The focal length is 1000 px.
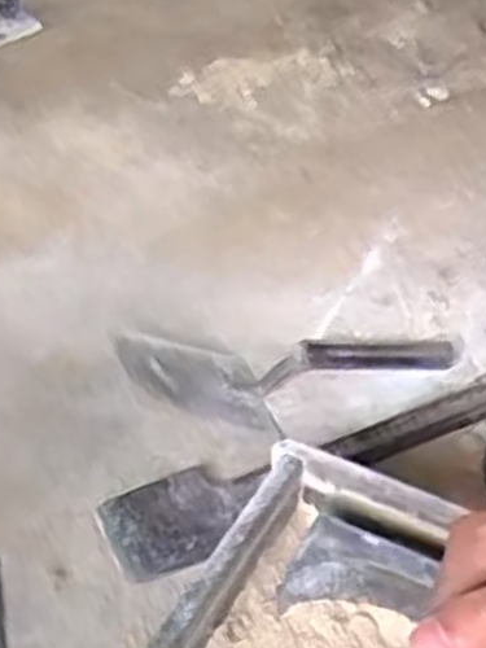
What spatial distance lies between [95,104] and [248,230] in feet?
1.064

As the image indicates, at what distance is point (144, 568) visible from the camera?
0.699 metres

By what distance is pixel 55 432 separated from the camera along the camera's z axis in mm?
839

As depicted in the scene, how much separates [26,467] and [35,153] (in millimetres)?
446

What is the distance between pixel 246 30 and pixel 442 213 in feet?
1.740

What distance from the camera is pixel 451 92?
4.243ft

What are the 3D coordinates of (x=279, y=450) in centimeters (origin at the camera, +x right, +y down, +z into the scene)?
(2.2, 7.9, 62.0)

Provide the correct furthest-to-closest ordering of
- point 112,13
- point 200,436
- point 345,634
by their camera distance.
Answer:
point 112,13 > point 200,436 > point 345,634

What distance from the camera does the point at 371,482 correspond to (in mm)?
603

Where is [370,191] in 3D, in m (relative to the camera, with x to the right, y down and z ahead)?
(0.132, -0.137, 1.095)

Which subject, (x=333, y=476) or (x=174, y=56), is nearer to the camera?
(x=333, y=476)

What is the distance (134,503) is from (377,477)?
213mm

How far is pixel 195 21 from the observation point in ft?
4.857

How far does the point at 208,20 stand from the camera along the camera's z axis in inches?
57.88

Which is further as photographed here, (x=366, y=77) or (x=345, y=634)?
(x=366, y=77)

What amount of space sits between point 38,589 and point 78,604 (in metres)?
0.032

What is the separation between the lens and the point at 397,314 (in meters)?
0.917

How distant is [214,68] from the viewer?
4.371 ft

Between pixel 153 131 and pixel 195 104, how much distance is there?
0.094 meters

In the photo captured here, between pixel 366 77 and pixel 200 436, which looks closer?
pixel 200 436

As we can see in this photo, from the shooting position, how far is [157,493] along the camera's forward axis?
2.440 feet

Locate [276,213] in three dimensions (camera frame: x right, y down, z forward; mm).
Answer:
(33, -112, 1064)

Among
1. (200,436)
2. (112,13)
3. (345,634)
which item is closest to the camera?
(345,634)
